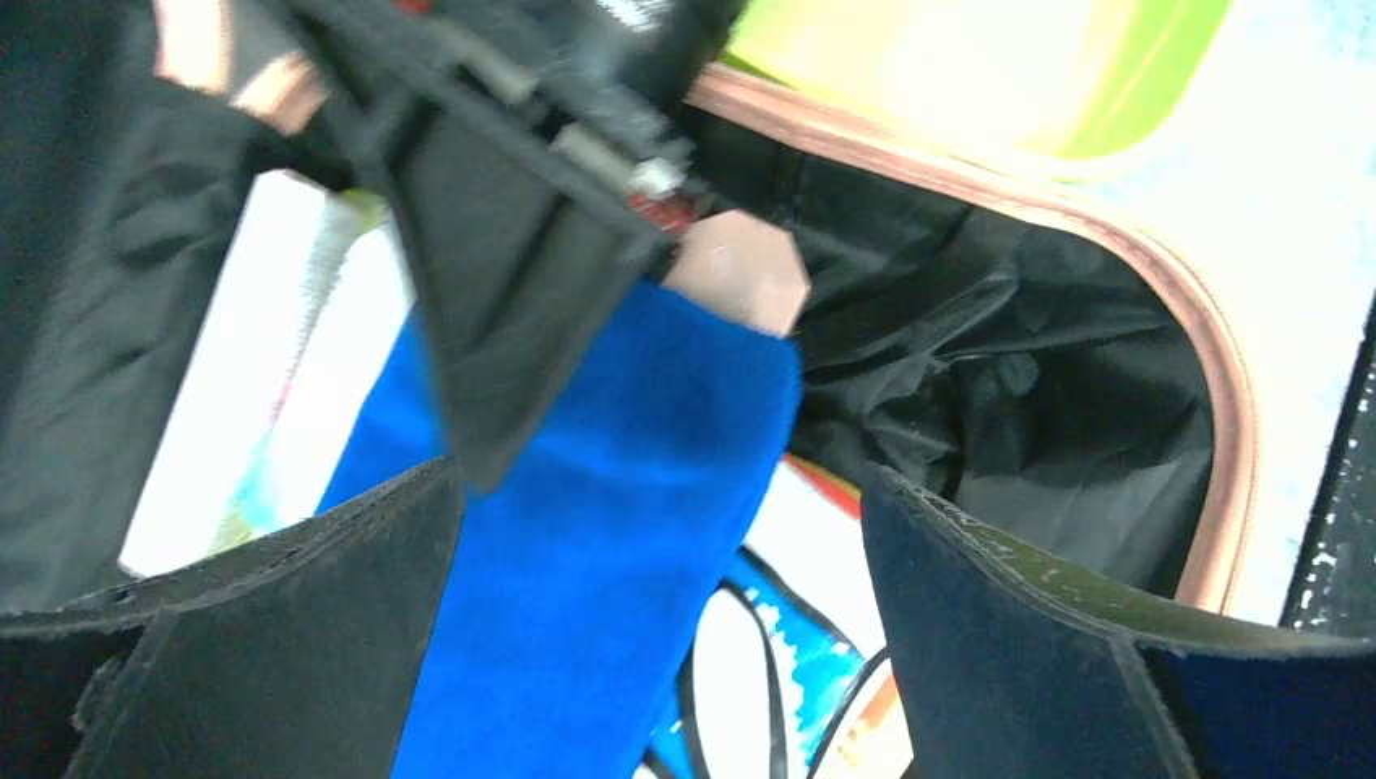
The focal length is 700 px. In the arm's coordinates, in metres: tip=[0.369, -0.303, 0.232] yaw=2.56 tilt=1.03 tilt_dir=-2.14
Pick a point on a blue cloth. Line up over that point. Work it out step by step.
Blue cloth: at (617, 536)
Spot straight below the gripper: (679, 482)
Offset right in the picture ≈ -0.022 m
Offset up in the picture ≈ -0.019 m
Picture right, in the arm's axes = (cos(yaw), sin(yaw)) = (cos(2.56), sin(2.56)) = (-0.836, 0.549)
Picture up, in the arm's axes = (-sin(yaw), cos(yaw)) = (-0.549, -0.836)
Move = offset right · picture right + offset up · picture up = -0.022 · (-0.836, 0.549) + (-0.019) · (-0.549, -0.836) = (0.029, 0.004) m
Goal = tip + move = (0.369, -0.303) + (0.029, 0.004) = (0.398, -0.299) m
Length of the move = √(0.029² + 0.004²) = 0.029 m
Lined up before moving (within 0.02 m)? 0.029 ≥ 0.02, so no
